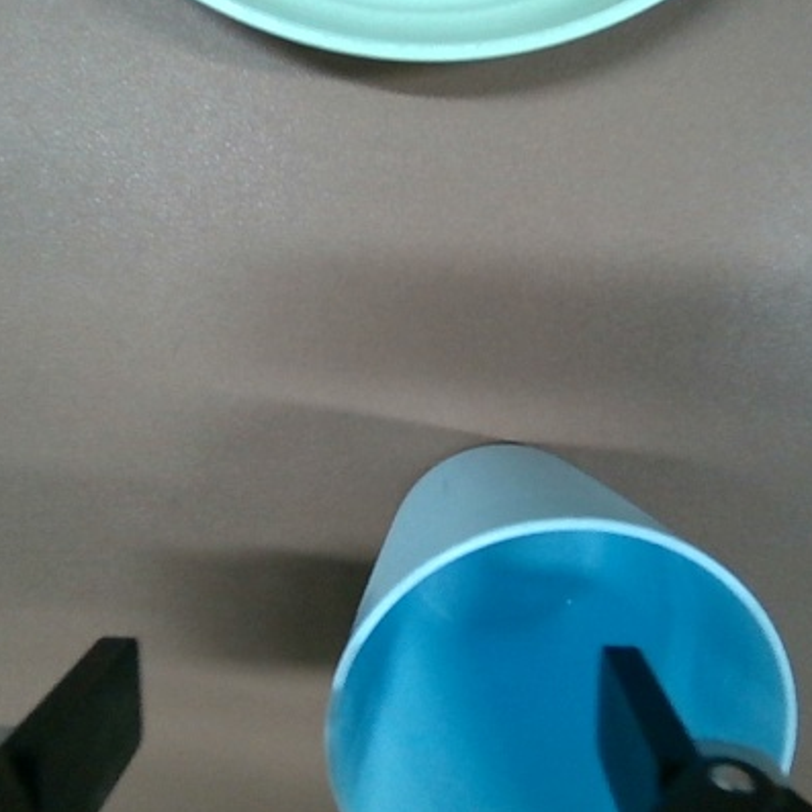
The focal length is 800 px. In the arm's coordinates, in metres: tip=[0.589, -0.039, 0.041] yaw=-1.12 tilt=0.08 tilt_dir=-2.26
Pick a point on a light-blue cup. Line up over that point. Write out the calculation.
Light-blue cup: at (516, 569)
Where the gripper would land: (369, 688)
Offset right in the picture ≈ 0.037 m
Offset up in the picture ≈ 0.006 m
Picture right, in the arm's axes = (cos(yaw), sin(yaw)) = (cos(-1.12), sin(-1.12)) = (0.436, -0.900)
Picture up, in the arm's axes = (-sin(yaw), cos(yaw)) = (0.900, 0.436)
Move = offset right · picture right + offset up · picture up = 0.037 · (0.436, -0.900) + 0.006 · (0.900, 0.436) = (0.022, -0.031) m
Target = tip + move = (0.589, -0.039) + (0.022, -0.031) = (0.611, -0.070) m
Length of the move = √(0.022² + (-0.031)²) = 0.038 m
Lined up before the move (within 0.02 m)? 0.038 ≥ 0.02, so no
